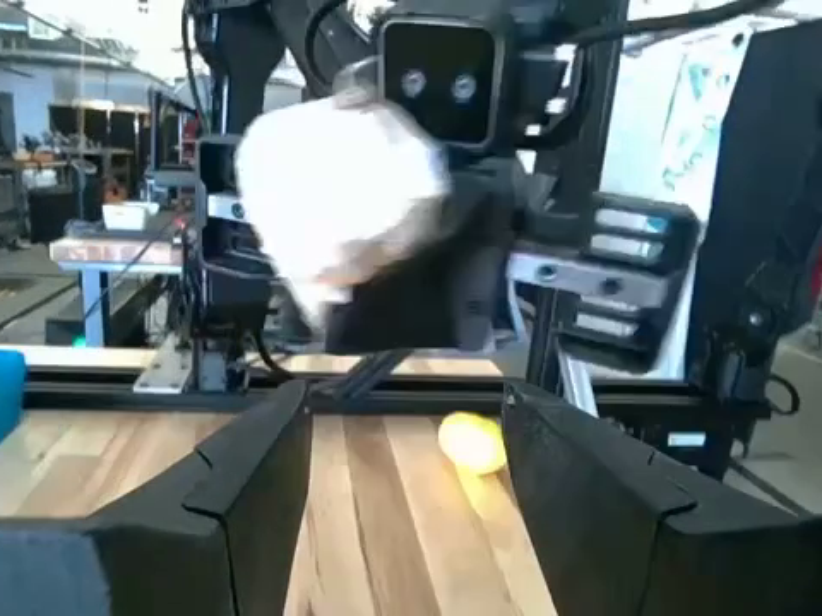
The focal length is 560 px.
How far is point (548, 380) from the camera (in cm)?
59.0
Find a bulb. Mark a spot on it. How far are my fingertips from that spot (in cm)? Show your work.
Where the fingertips would meet: at (414, 409), depth ≈ 11.0 cm
Bulb: at (471, 442), depth ≈ 47.6 cm
Ahead = object depth - fingertip depth = 47.6 - 11.0 = 36.6 cm
Right of the fingertips ≈ 8.3 cm
Down from the fingertips ≈ 9.2 cm
Total distance = sqrt(ahead^2 + right^2 + down^2) = sqrt(36.6^2 + 8.3^2 + 9.2^2) = 38.6 cm
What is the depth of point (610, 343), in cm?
19.0
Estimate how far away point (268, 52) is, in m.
0.480
